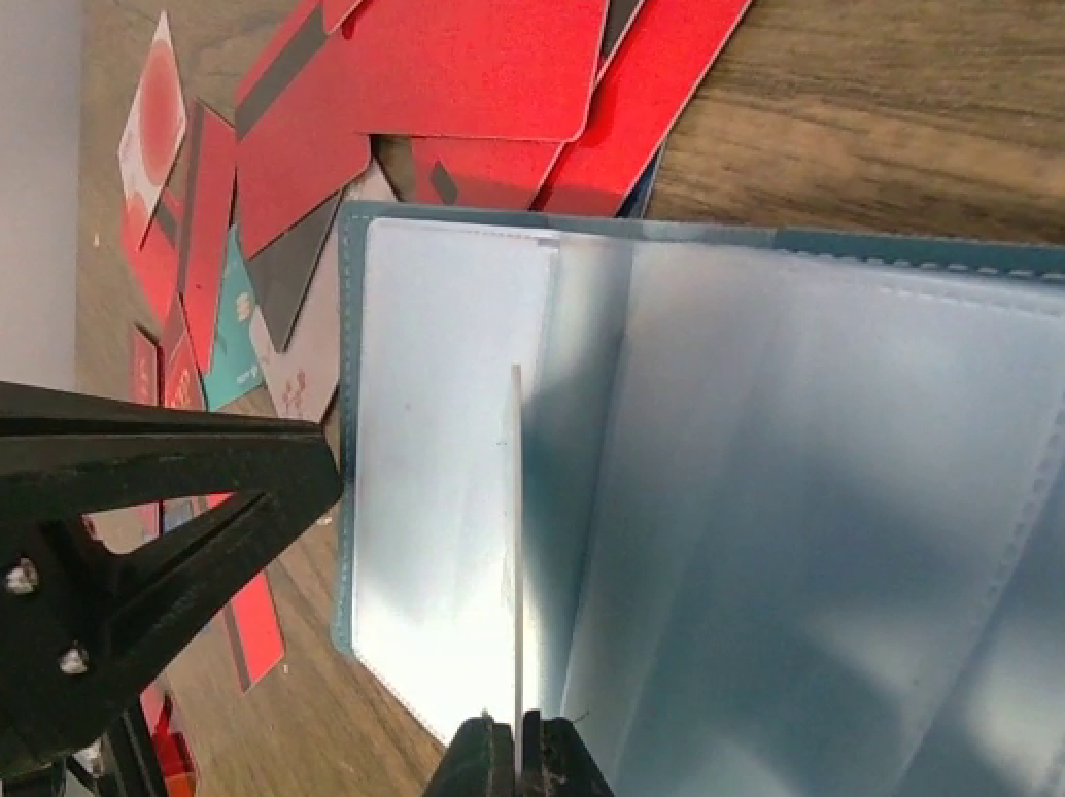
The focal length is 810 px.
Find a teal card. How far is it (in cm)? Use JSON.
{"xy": [233, 367], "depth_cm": 26.8}
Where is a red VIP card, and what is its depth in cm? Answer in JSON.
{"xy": [686, 21], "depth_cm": 11.0}
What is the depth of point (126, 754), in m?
0.426
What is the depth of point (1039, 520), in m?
0.071
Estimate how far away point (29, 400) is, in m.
0.165
